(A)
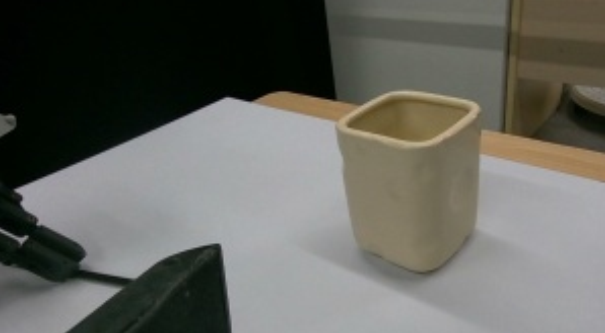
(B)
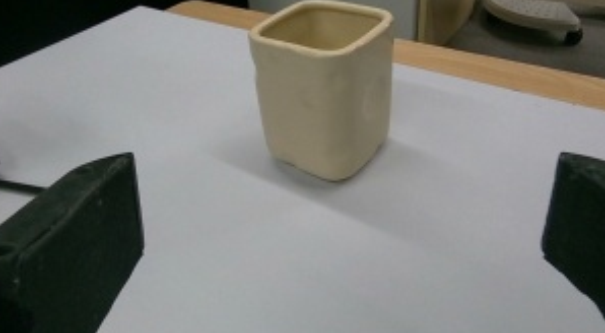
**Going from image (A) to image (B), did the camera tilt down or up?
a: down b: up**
a

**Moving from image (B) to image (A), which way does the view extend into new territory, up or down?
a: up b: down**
a

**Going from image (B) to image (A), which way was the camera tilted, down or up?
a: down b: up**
b

